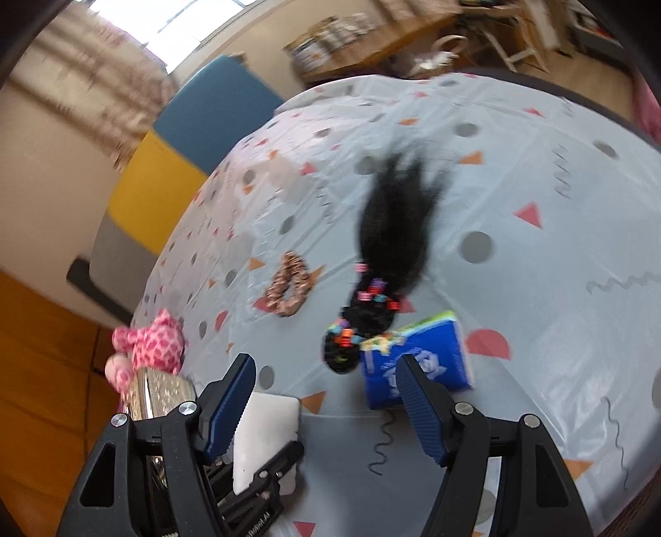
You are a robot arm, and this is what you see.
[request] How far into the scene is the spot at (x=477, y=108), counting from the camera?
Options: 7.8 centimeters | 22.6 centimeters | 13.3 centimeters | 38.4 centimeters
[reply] 22.6 centimeters
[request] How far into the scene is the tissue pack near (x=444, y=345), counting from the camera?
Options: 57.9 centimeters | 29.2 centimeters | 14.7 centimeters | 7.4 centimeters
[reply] 14.7 centimeters
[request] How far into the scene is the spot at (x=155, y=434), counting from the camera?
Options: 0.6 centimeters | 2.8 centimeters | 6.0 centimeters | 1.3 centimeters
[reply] 6.0 centimeters
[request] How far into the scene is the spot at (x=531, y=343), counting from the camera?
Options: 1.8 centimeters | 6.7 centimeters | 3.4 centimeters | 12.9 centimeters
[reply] 12.9 centimeters
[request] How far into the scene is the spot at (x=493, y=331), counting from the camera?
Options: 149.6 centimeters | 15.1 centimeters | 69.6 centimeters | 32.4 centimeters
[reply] 15.1 centimeters
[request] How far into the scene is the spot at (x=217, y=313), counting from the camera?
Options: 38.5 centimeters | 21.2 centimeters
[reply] 38.5 centimeters
